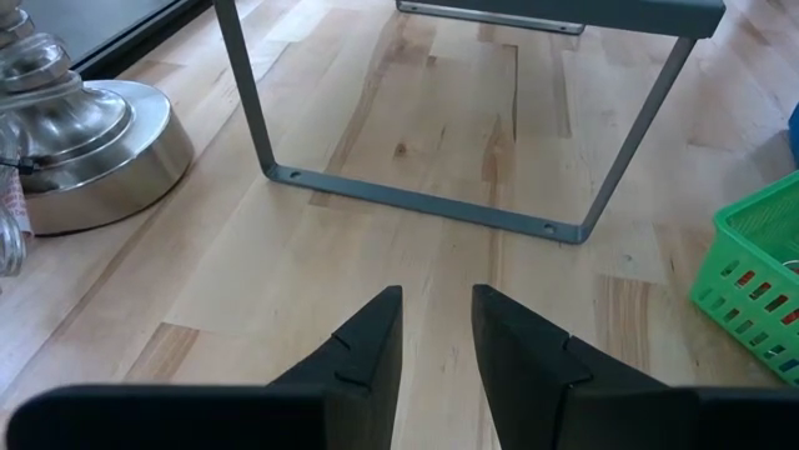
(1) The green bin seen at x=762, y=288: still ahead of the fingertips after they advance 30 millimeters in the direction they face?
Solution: yep
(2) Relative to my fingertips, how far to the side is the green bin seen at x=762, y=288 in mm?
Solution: 146 to the right
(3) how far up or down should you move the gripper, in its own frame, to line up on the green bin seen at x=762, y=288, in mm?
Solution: 28 down
